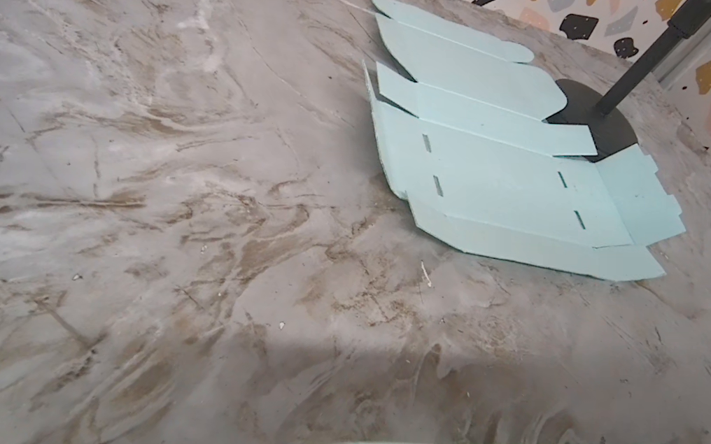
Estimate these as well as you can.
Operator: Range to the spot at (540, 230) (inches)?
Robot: 15.6 in
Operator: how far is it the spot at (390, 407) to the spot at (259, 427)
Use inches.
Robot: 2.8 in
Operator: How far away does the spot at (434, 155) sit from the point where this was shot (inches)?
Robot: 15.6 in
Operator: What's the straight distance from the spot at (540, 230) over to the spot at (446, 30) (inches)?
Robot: 9.9 in
